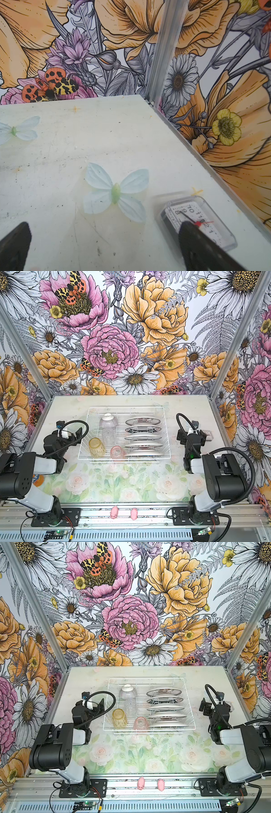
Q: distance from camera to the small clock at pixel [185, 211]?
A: roughly 19.6 cm
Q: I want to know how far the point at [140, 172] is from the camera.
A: roughly 25.3 cm
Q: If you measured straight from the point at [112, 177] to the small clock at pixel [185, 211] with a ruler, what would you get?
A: roughly 10.6 cm
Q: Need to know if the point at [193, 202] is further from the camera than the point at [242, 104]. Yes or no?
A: no
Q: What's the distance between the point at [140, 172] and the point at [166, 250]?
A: roughly 10.4 cm
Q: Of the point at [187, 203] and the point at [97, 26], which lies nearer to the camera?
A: the point at [187, 203]
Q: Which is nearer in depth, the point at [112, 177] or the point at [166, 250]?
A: the point at [166, 250]
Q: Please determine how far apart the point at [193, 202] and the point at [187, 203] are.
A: roughly 0.9 cm
